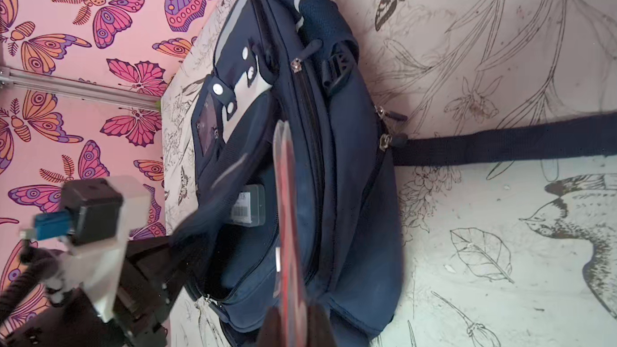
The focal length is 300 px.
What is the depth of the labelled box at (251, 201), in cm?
29.3
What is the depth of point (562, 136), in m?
0.201
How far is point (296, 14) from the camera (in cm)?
33.9
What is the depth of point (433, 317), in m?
0.256
